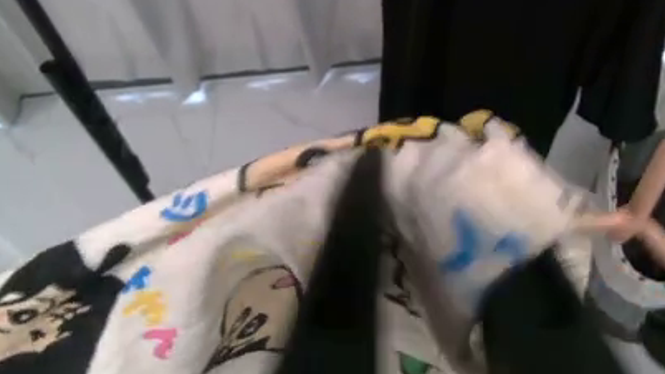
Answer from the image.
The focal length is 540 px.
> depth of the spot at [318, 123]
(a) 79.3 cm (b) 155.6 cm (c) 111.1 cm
b
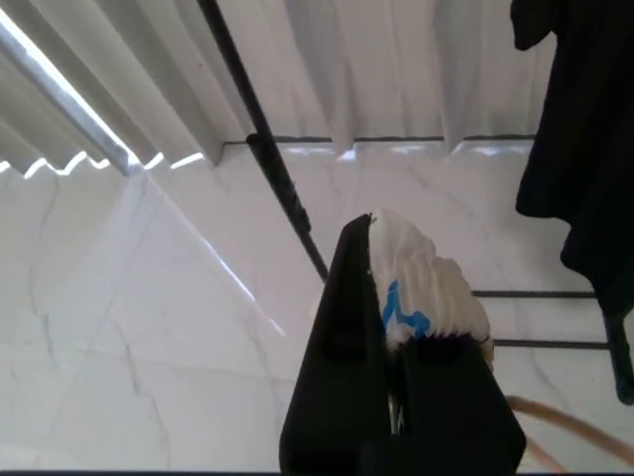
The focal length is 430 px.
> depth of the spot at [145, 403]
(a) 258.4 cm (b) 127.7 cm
b
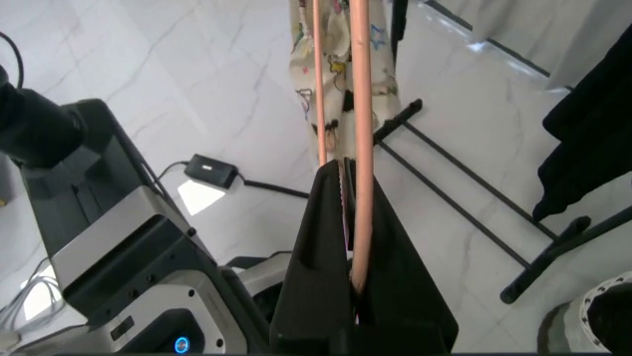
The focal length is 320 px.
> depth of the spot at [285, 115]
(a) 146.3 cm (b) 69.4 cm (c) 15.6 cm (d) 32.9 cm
a
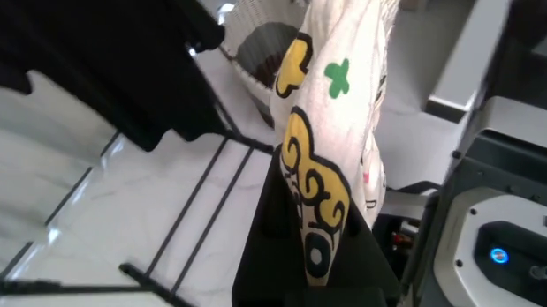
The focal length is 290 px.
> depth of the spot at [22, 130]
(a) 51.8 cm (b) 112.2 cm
b
